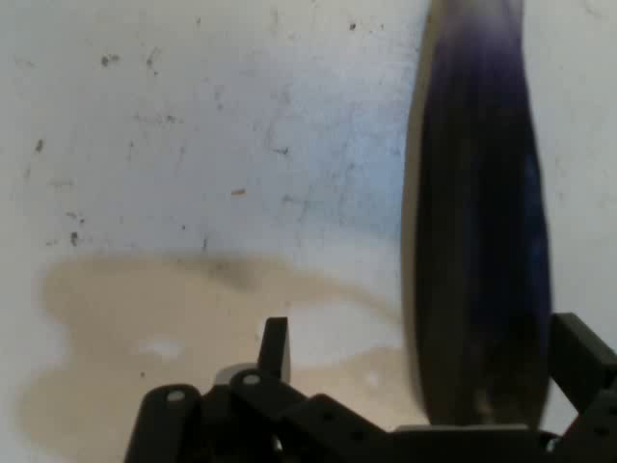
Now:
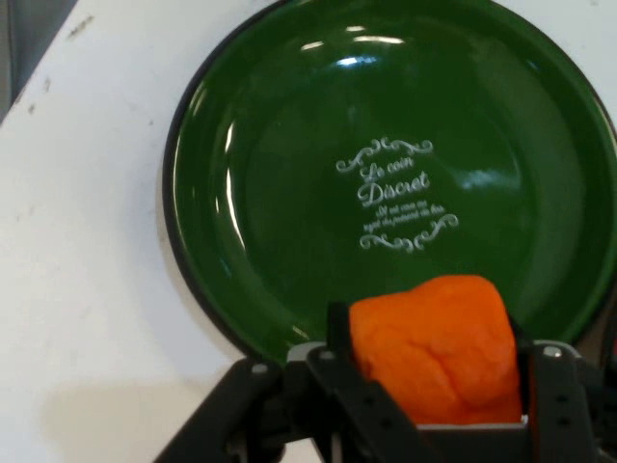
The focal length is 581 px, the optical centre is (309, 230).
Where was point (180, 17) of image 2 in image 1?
out of view
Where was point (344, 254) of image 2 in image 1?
out of view
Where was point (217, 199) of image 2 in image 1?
out of view
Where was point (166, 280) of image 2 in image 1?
out of view
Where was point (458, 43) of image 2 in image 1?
out of view
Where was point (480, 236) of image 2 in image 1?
out of view
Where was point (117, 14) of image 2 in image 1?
out of view
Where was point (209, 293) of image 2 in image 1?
out of view
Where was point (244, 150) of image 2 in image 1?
out of view
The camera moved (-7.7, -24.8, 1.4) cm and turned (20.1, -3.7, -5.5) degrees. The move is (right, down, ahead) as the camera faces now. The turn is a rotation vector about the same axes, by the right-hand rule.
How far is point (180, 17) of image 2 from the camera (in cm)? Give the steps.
In image 1: out of view, so can't triangulate
Estimated depth ~ 34.2 cm
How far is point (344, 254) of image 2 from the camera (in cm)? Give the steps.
In image 1: out of view, so can't triangulate
Estimated depth ~ 29.9 cm
